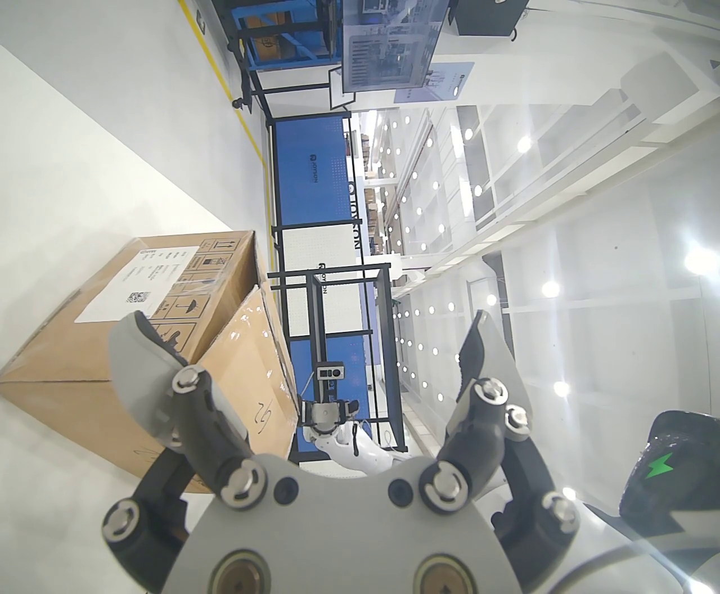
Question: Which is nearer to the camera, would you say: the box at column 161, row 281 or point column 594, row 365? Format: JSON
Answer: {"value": "box at column 161, row 281"}

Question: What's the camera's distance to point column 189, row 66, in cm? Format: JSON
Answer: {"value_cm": 159.2}

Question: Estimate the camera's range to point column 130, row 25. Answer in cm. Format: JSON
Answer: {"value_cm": 107.4}

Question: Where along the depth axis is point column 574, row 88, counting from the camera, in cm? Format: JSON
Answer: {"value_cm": 311.1}

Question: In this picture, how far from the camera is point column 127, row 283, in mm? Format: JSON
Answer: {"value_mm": 269}

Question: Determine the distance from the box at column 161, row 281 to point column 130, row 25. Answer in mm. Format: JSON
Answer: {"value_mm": 1674}

